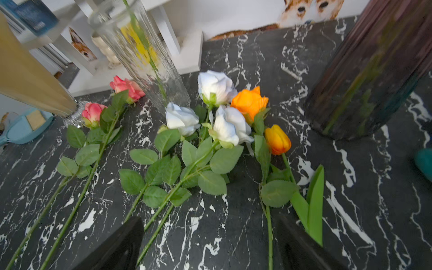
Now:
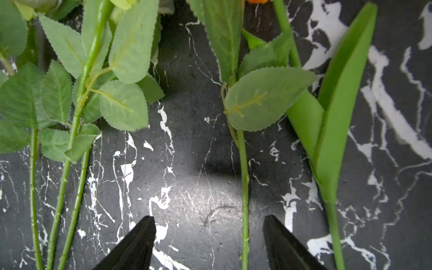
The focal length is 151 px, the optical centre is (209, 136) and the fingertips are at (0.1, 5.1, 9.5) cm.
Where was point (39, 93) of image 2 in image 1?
[163, 167]
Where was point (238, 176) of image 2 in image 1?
[266, 238]
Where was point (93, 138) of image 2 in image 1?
[189, 195]
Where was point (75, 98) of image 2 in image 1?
[183, 174]
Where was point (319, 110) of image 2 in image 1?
[306, 204]
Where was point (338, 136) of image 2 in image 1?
[317, 218]
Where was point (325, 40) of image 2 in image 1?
[306, 174]
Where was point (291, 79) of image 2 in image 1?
[291, 186]
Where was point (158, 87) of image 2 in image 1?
[227, 178]
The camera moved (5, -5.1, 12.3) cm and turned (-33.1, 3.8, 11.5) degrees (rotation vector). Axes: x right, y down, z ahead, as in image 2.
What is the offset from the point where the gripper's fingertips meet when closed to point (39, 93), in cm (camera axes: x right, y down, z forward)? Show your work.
In image 1: (163, 167)
Lens distortion: small
Without the rotation = (163, 167) rotated by (33.1, -3.8, -11.5) degrees = (148, 87)
Shift in x = 148 − 39 = 109 px
Pixels from centre = 148 − 209 = -61 px
Depth = (focal length × move right − pixels from centre × move ahead) / shift = (151 × 5 − (-61) × 12.3) / 109 = (755 − (-750.3)) / 109 = 1505.3 / 109 = 13.8 cm
Right of the camera ≈ -15.6 cm
Down from the camera ≈ -3.7 cm
From the fingertips = (right, down, depth) − fingertips = (-15.6, -3.7, 13.8) − (0.1, 5.1, 9.5) = (-15.7, -8.8, 4.3) cm
Is that point where the fingertips would close? no
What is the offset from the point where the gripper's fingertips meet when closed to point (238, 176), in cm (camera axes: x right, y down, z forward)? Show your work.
In image 1: (266, 238)
Lens distortion: small, but non-square pixels can throw off triangulation
Depth by eye ≈ 12.3 cm
Right of the camera ≈ 2.4 cm
Down from the camera ≈ 3.1 cm
From the fingertips = (right, down, depth) − fingertips = (2.4, 3.1, 12.3) − (0.1, 5.1, 9.5) = (2.3, -2.0, 2.8) cm
Is that point where the fingertips would close? no
